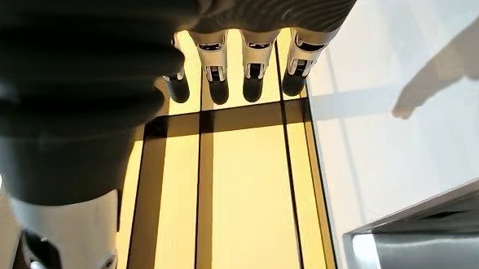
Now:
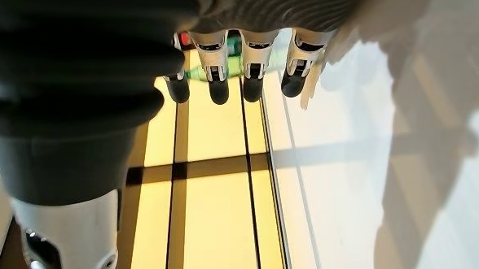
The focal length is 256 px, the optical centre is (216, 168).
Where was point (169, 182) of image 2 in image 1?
[196, 136]
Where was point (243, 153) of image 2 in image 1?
[278, 100]
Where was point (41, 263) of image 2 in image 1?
on the gripper
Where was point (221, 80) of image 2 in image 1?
on the gripper
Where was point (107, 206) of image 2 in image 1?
on the gripper
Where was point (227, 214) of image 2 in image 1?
[260, 171]
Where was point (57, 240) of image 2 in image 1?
on the gripper
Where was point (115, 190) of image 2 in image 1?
on the gripper
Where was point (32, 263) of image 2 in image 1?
on the gripper
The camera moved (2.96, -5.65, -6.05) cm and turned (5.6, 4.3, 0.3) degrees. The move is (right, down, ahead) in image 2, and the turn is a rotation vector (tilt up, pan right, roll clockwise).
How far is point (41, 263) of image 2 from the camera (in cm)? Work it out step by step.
In image 1: it moves with the camera, so can't triangulate
Depth by eye ≈ 6.8 cm
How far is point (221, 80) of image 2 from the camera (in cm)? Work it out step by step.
In image 1: it moves with the camera, so can't triangulate
Depth by eye ≈ 14.5 cm
